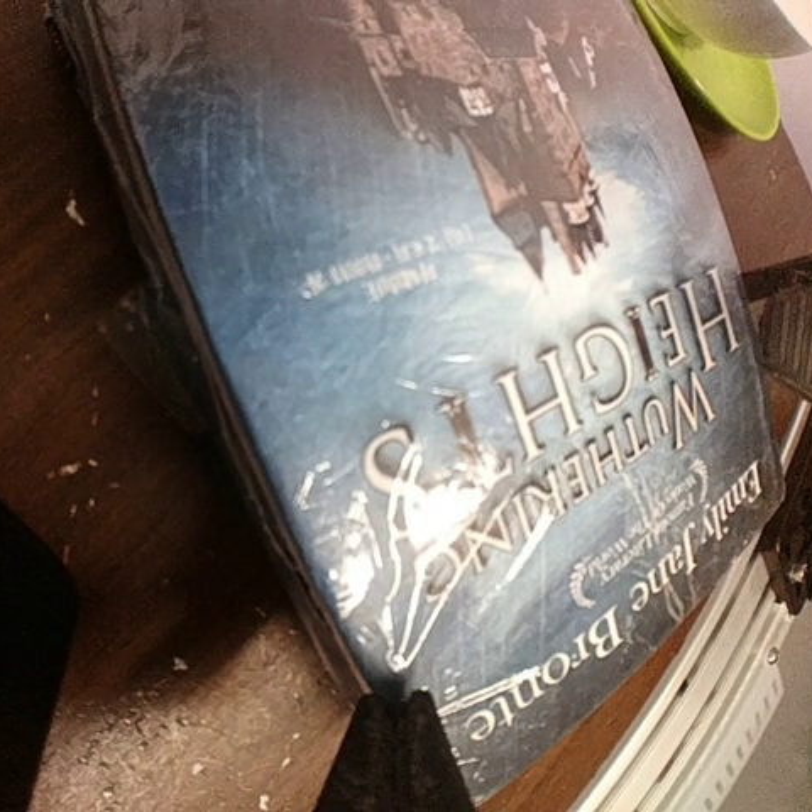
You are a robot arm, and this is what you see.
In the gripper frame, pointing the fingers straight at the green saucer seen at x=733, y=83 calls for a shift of 7.4 in right and 6.3 in up.
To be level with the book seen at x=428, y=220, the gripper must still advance 1.4 in.
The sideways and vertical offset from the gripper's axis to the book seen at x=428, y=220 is 0.2 in right and 3.1 in up.
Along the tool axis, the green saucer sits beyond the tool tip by 9.1 in.
